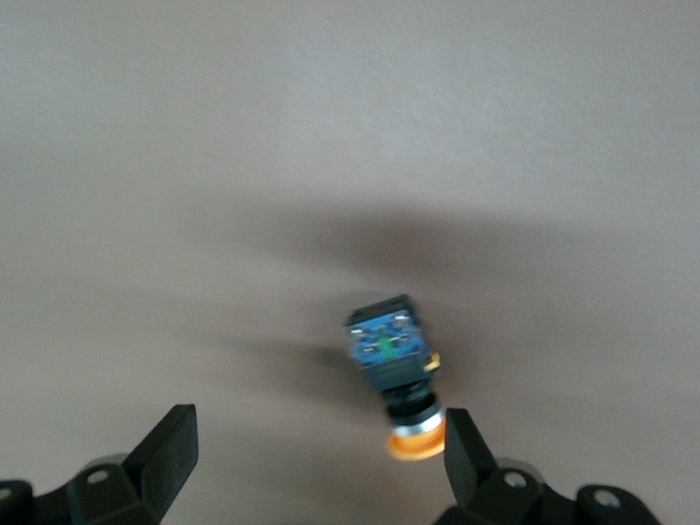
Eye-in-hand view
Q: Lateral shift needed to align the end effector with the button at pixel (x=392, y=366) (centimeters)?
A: Right: 3.1 centimeters
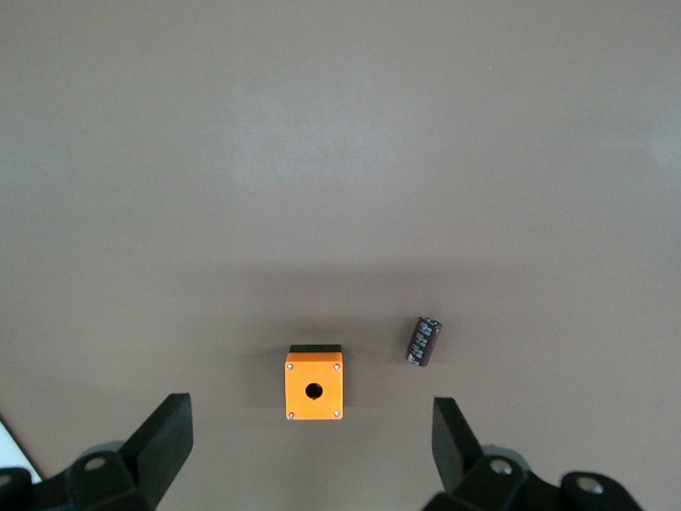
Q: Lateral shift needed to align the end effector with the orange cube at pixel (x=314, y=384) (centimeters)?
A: Left: 2.3 centimeters
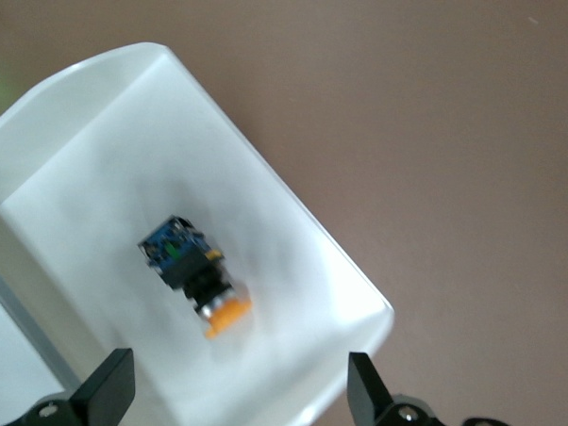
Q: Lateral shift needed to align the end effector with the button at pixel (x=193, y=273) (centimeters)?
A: Left: 3.9 centimeters
